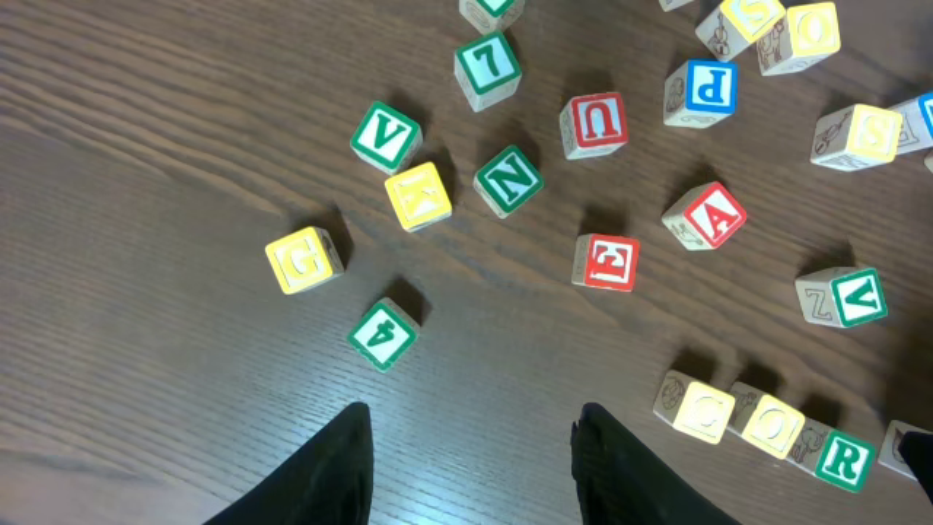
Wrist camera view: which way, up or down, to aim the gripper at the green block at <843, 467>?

Down

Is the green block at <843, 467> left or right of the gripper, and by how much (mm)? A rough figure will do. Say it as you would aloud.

Right by two hundred twenty millimetres

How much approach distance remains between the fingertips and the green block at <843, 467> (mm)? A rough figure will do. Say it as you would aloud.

One hundred twenty-four millimetres

